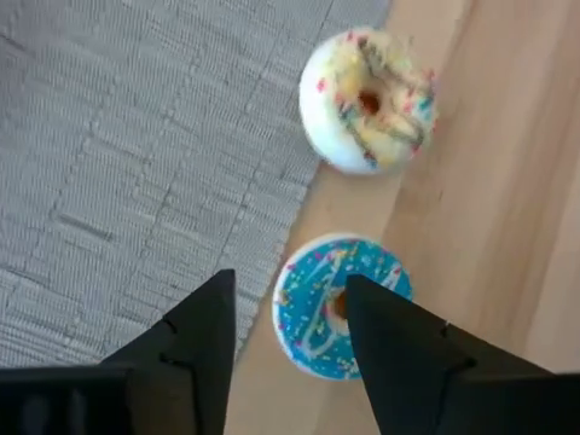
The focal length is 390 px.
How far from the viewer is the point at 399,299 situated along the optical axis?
9.0cm

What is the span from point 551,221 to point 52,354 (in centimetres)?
21.7

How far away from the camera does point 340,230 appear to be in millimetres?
156

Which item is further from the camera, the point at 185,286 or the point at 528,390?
the point at 185,286

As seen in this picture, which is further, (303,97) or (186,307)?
(303,97)

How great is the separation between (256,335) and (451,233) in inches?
3.70

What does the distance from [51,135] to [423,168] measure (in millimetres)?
143

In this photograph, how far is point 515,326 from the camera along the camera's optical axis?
0.603ft

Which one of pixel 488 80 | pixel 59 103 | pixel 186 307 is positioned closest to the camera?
pixel 186 307

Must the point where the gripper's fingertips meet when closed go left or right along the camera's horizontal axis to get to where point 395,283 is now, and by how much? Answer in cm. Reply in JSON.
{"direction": "right", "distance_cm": 3.6}

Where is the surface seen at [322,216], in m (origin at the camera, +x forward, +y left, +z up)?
(0.154, -0.012, 0.000)

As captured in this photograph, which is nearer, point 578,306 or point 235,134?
point 235,134

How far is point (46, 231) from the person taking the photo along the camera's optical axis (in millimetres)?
122

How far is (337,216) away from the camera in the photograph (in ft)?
0.511

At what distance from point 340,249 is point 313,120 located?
4.5 centimetres

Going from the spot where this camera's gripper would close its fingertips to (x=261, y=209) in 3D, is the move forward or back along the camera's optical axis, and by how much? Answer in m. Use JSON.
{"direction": "forward", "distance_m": 0.036}

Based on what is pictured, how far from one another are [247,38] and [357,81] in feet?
0.147

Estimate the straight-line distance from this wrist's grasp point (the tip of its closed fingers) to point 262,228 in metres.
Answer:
0.041

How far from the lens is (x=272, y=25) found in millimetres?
149

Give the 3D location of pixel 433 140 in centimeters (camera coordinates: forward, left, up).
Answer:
(17.1, -6.1, 3.3)

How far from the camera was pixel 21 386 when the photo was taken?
0.033 m

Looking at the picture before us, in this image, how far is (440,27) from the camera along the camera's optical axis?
174mm

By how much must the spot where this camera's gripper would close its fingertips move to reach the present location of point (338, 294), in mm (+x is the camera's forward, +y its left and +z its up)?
(26, -15, -6)

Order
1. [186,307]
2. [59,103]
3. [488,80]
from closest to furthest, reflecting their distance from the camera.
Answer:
1. [186,307]
2. [59,103]
3. [488,80]

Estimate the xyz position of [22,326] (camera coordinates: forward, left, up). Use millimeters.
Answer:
(119, 87, -35)

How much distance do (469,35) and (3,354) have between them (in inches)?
8.67

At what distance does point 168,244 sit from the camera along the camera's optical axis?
135mm
